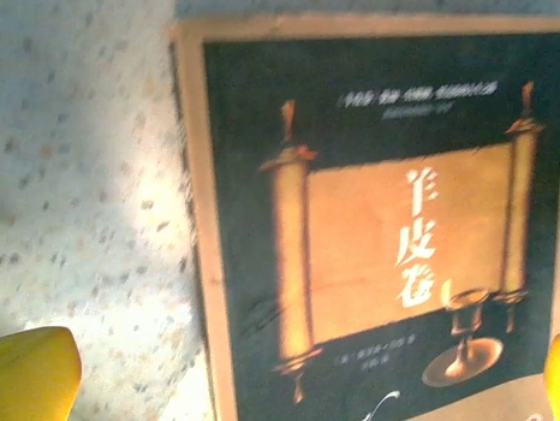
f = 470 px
What distance separates the surface at (55, 22) from the camera? Tell me briefly.
=> The surface at (55, 22) appears at a camera distance of 115 millimetres.
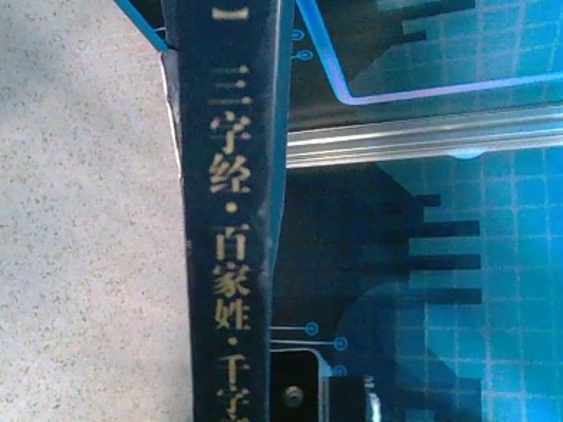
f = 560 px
What distance separates the surface at (504, 315) from the camera? Tell me briefly.
=> The surface at (504, 315) appears at a camera distance of 685 millimetres.
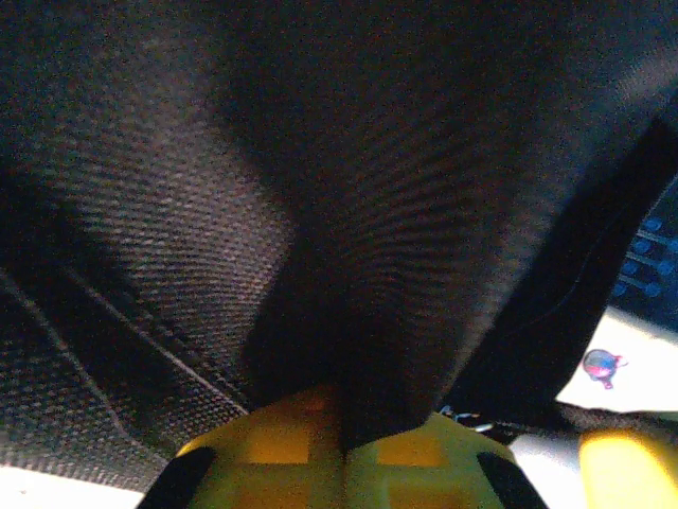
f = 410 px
What distance separates the surface at (252, 376) from the camera? Tell me briefly.
=> The surface at (252, 376) appears at a camera distance of 95 millimetres.
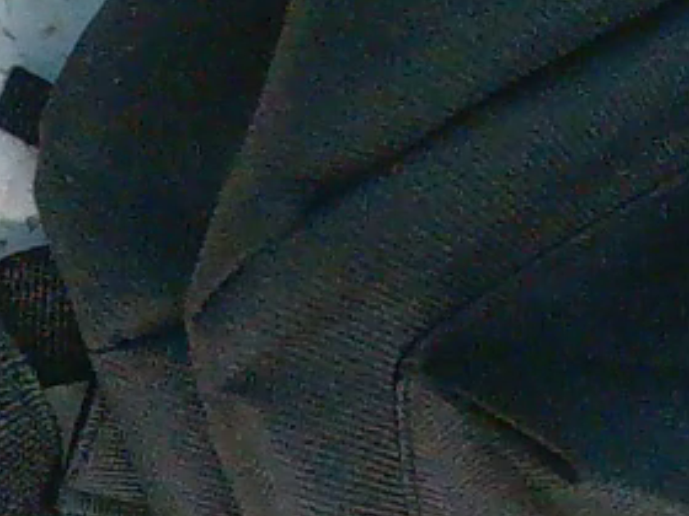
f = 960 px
What distance separates the surface at (82, 276) from the camera? Tell me briefly.
=> The surface at (82, 276) appears at a camera distance of 144 millimetres.
